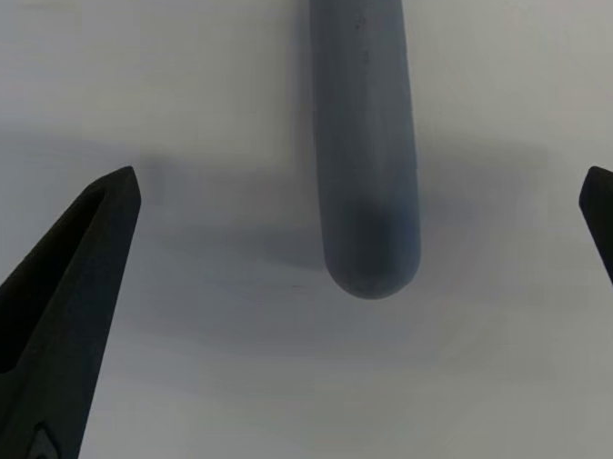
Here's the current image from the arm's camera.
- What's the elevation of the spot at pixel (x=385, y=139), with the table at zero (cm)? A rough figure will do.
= 2
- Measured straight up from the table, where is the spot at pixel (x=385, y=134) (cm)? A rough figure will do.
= 2
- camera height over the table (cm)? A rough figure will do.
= 15
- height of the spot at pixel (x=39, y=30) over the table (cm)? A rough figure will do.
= 0
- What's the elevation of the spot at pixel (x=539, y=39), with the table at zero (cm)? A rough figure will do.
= 0
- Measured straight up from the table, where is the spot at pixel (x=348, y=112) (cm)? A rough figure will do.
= 2
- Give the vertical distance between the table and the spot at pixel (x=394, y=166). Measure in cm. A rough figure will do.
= 2
